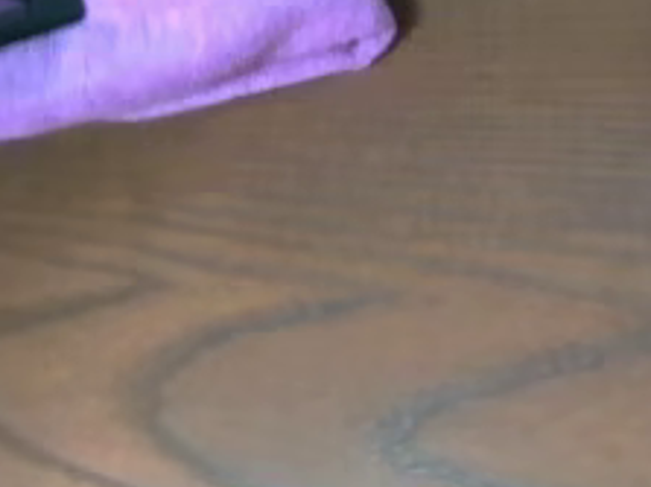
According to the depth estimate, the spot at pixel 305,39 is thirty-four centimetres from the camera.
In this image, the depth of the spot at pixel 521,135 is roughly thirty-one centimetres.
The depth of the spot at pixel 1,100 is thirty-five centimetres.
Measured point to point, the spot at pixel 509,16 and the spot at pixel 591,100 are four centimetres apart.
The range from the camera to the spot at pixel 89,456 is thirty-five centimetres.
